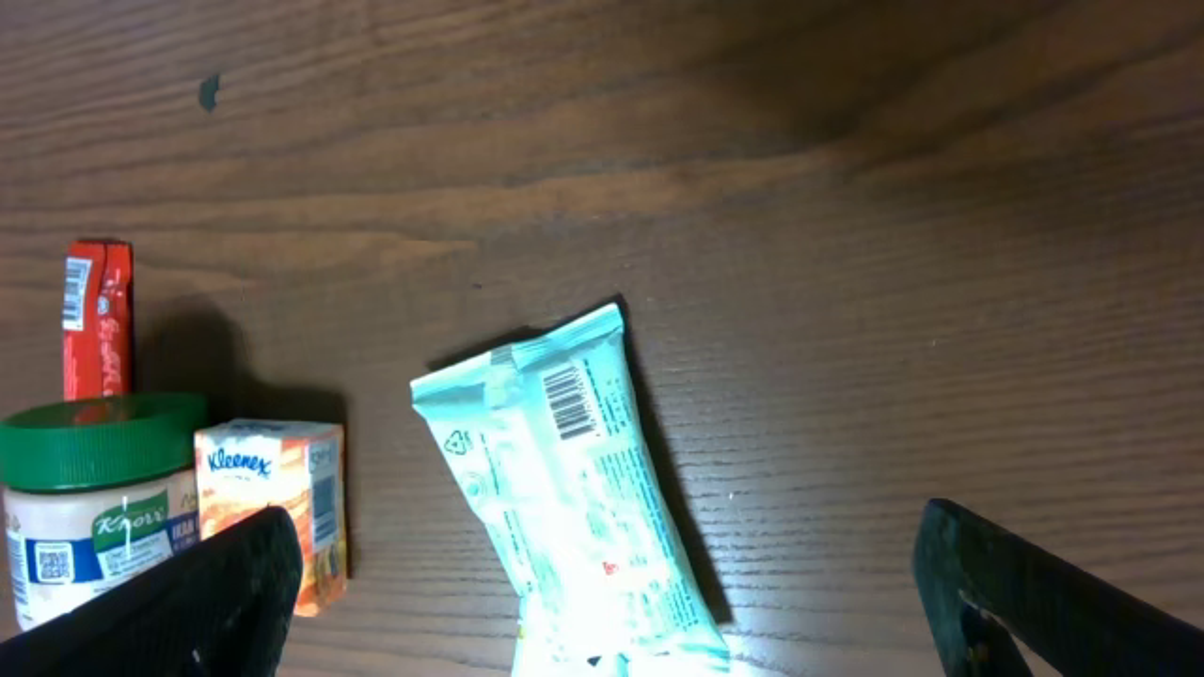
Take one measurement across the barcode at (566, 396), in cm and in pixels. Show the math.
True span: about 2.4 cm
Edges: (558, 371), (579, 435)
Span in pixels = sqrt((579 - 558)^2 + (435 - 371)^2) = 67 px
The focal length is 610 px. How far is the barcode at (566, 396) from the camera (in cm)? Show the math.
Depth = focal length * true span / span in pixels = 610 * 2.4 / 67 = 21.9 cm
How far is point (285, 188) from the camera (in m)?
0.25
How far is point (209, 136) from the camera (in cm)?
25.8
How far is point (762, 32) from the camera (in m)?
0.20
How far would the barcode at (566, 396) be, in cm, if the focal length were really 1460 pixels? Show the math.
Depth = focal length * true span / span in pixels = 1460 * 2.4 / 67 = 52.3 cm
